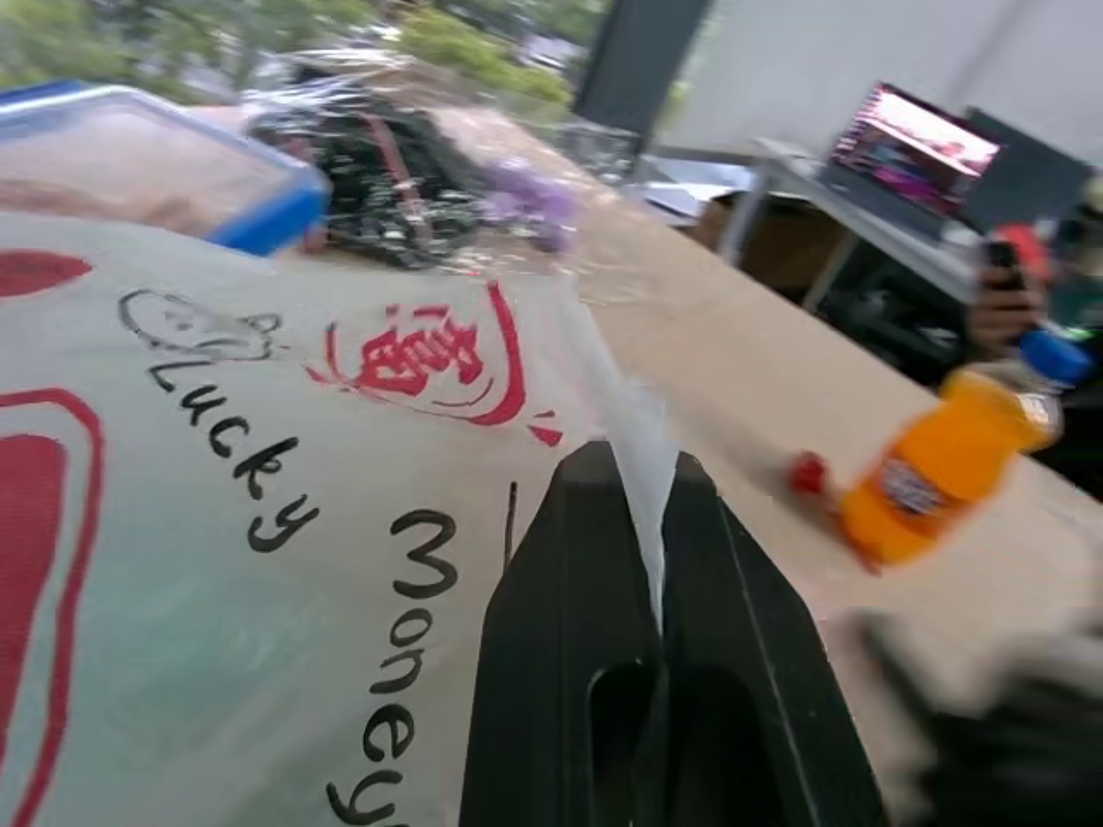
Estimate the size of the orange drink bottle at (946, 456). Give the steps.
Real span ≈ 15.6 cm
Edges: (850, 541), (1074, 345)
Span in pixels = √((1074 - 850)² + (541 - 345)²) = 298 px
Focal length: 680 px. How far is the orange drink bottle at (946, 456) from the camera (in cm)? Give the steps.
Depth = focal length × real span / span in pixels = 680 × 15.6 / 298 = 35.6 cm
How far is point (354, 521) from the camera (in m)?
0.10
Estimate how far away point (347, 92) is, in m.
0.48
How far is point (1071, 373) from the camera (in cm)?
33.0
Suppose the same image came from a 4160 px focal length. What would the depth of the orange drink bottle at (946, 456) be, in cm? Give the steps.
Depth = focal length × real span / span in pixels = 4160 × 15.6 / 298 = 217.8 cm
